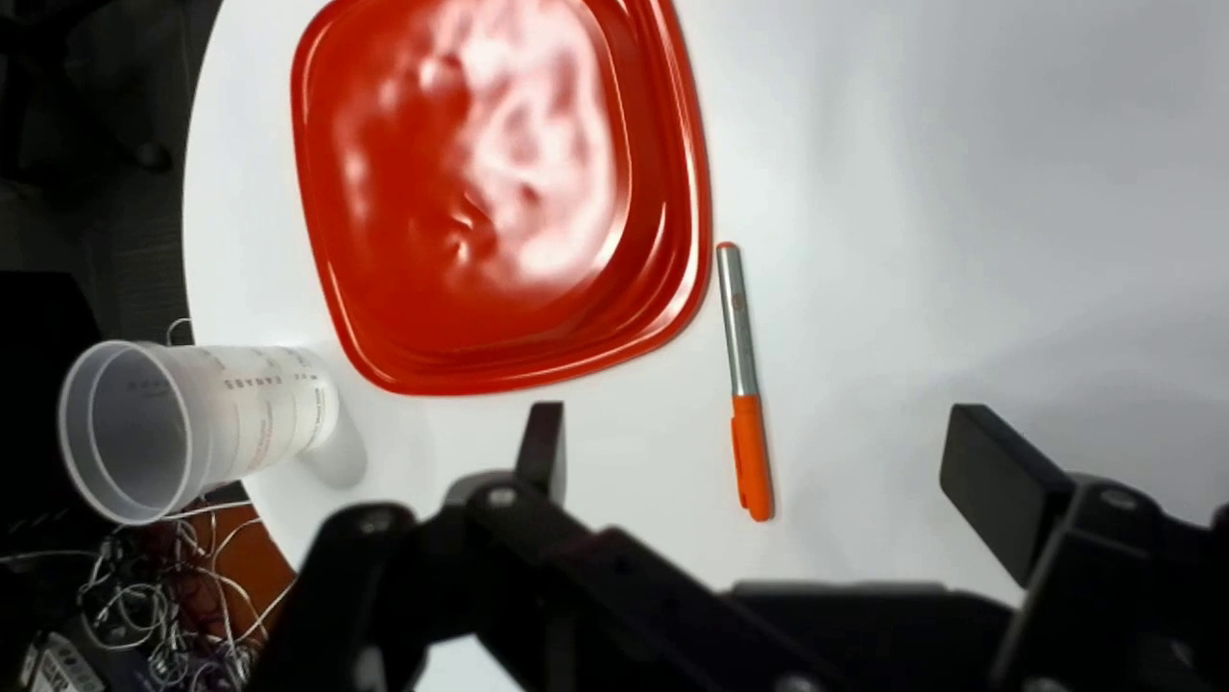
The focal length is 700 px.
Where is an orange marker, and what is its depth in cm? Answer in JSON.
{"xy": [749, 416], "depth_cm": 34.2}
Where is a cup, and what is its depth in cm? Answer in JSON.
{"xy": [185, 416], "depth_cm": 33.9}
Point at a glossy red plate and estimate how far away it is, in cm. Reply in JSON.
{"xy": [501, 137], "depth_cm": 36.1}
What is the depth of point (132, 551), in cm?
160.4
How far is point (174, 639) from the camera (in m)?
1.574
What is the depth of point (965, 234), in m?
0.309
